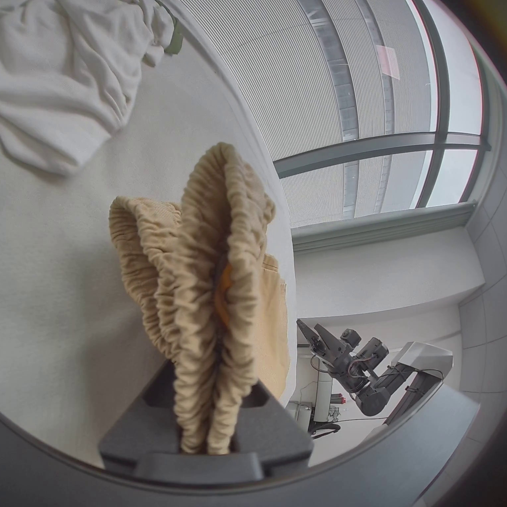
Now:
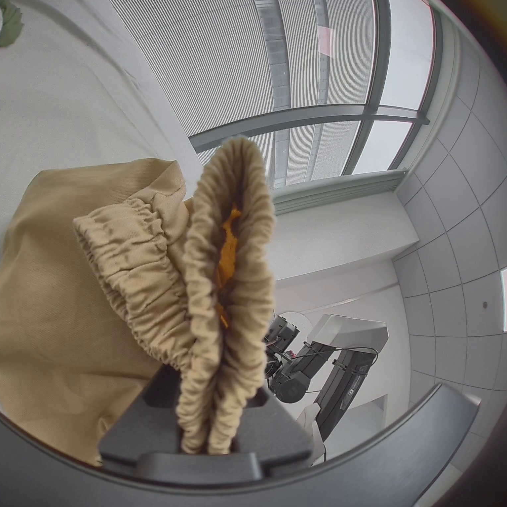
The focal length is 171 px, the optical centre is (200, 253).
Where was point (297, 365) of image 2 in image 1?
[382, 382]
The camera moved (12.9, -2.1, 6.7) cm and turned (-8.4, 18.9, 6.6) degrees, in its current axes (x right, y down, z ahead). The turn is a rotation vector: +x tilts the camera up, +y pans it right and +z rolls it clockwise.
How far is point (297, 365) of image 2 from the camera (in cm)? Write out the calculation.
In image 1: (382, 382)
Lens distortion: too large to triangulate
Depth ≈ 26.3 cm
